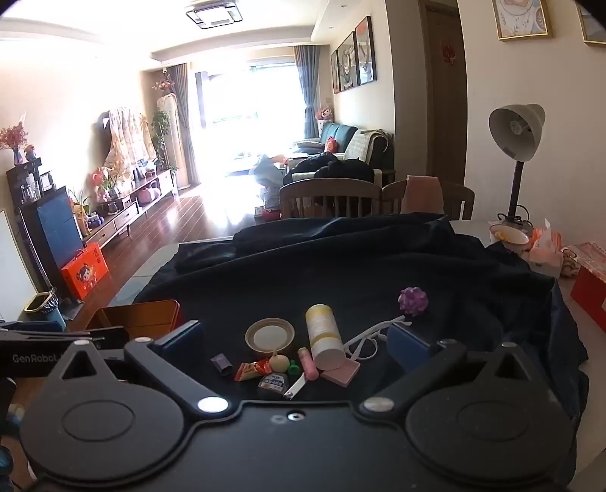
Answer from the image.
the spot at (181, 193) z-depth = 447 cm
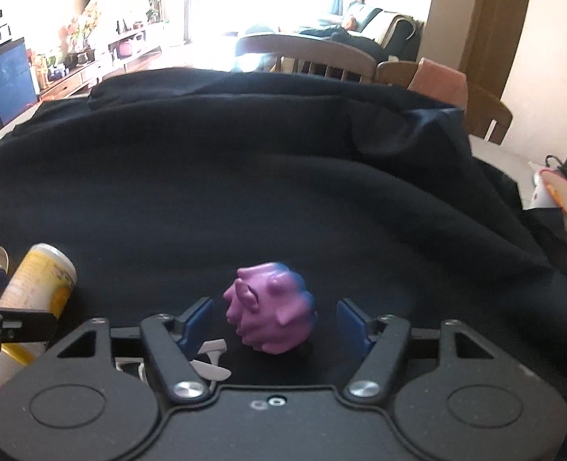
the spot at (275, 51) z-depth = 82 cm
